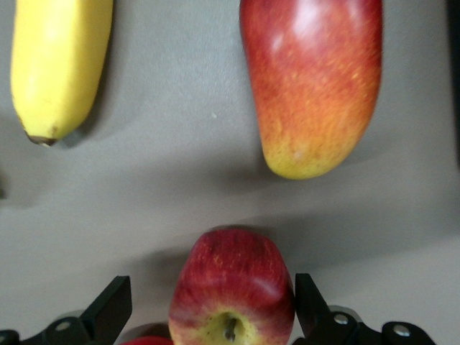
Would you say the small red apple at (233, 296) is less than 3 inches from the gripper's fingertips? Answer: yes
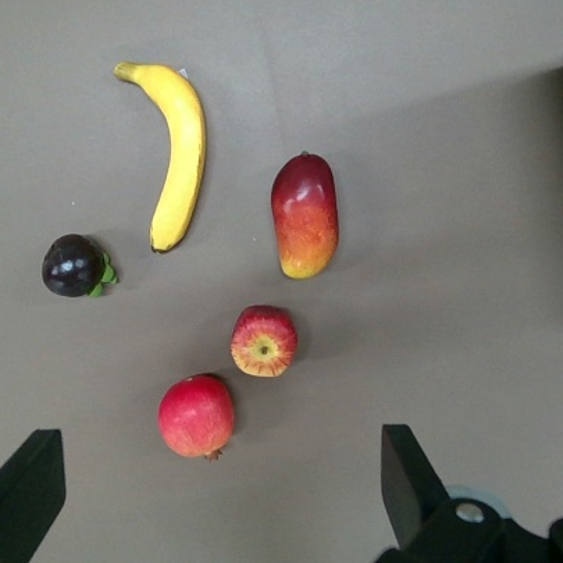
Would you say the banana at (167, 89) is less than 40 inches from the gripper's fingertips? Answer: yes
